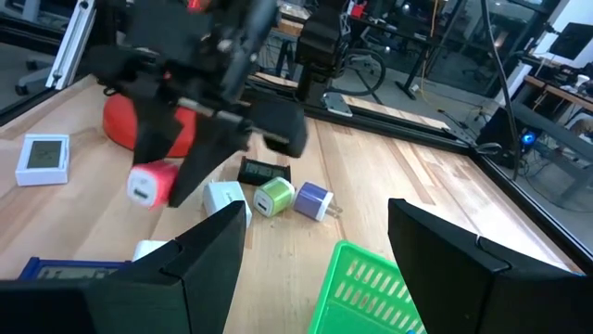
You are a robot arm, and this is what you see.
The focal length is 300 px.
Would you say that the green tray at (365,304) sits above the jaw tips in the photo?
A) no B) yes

A)

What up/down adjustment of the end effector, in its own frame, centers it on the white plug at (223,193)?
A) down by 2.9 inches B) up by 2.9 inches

A)

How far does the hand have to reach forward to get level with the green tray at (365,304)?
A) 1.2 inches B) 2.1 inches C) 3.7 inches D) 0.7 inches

C)

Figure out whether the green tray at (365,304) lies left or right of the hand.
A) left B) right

B)

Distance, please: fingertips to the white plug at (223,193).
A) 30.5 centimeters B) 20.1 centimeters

B)

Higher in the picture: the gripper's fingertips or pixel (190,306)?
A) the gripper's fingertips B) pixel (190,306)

A)

